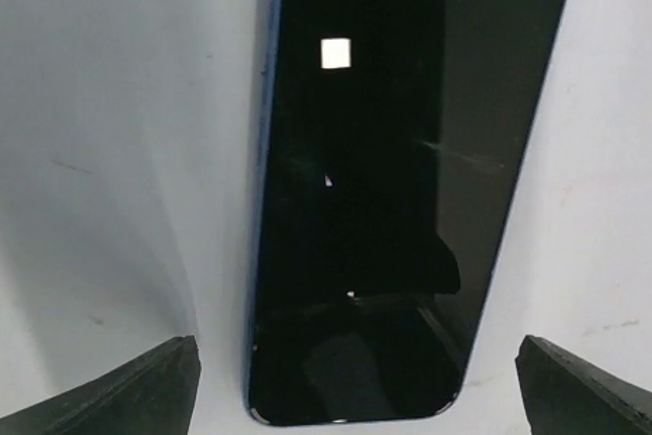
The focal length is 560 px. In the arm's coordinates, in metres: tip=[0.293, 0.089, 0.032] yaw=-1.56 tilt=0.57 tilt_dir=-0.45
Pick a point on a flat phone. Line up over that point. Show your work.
Flat phone: at (397, 157)
Spot straight below the gripper: (341, 323)
Error right in the picture ≈ 0.016 m
Error up in the picture ≈ 0.049 m
Picture right, in the arm's axes = (cos(yaw), sin(yaw)) = (cos(-1.56), sin(-1.56)) = (0.011, -1.000)
Picture up, in the arm's axes = (-sin(yaw), cos(yaw)) = (1.000, 0.011)
Move = error right · picture right + error up · picture up = 0.016 · (0.011, -1.000) + 0.049 · (1.000, 0.011) = (0.049, -0.015) m
Target = tip + move = (0.293, 0.089) + (0.049, -0.015) = (0.342, 0.074) m
Distance to move = √(0.049² + (-0.015)²) = 0.051 m
Lined up before the move (within 0.02 m)? 0.051 ≥ 0.02, so no
